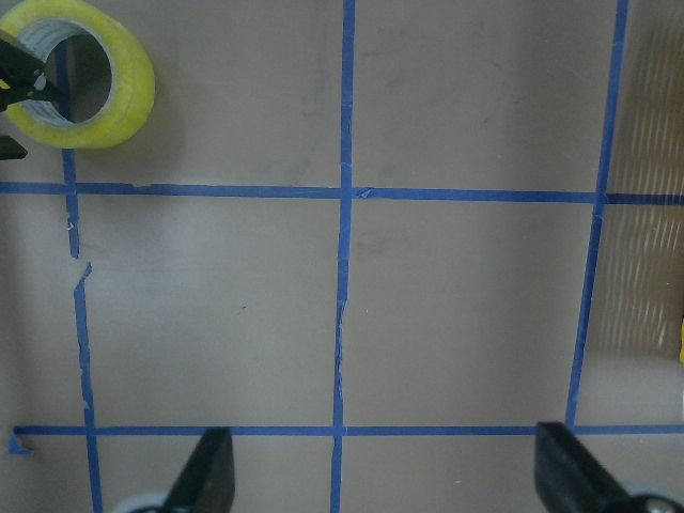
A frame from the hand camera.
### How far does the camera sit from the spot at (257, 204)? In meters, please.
I'd estimate 0.451 metres.

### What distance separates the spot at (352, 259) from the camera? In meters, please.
Around 0.465 metres.

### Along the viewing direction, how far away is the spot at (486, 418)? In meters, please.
Close to 0.506 metres.

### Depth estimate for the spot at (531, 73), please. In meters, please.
The depth is 0.437 metres.

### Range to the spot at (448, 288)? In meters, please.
I'd say 0.475 metres.

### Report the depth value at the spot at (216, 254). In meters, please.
It's about 0.459 metres away.

